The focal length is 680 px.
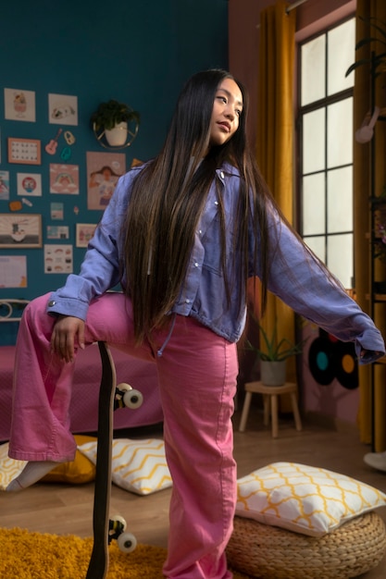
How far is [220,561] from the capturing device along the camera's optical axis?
184cm

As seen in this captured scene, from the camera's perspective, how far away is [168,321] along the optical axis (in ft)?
5.24

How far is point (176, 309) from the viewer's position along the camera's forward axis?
5.16 feet

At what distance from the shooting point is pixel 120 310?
1561 millimetres

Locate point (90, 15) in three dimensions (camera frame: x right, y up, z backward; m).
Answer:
(-0.68, 1.82, -4.48)

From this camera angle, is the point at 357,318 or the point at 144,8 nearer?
the point at 357,318

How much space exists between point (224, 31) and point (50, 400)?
4.03m

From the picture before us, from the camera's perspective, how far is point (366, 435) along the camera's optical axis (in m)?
3.49

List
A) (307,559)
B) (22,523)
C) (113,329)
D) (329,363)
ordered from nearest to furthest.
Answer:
(113,329) < (307,559) < (22,523) < (329,363)

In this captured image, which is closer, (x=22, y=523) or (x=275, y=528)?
(x=275, y=528)

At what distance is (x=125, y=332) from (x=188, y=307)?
157 mm

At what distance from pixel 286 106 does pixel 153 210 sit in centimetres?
271

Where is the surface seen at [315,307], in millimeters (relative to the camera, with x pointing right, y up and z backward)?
(288, -43, -1594)

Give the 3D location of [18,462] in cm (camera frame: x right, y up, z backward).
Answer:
(-77, -76, -297)

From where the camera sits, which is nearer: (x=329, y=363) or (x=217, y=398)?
(x=217, y=398)

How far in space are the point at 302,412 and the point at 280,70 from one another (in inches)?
82.5

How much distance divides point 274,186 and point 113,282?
265 cm

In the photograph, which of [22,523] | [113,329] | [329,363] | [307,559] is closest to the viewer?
[113,329]

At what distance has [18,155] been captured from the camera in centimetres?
429

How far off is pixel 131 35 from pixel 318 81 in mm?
1346

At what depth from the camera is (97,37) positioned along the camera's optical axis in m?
4.50

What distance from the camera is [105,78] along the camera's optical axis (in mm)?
4539

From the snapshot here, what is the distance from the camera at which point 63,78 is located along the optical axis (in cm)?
441
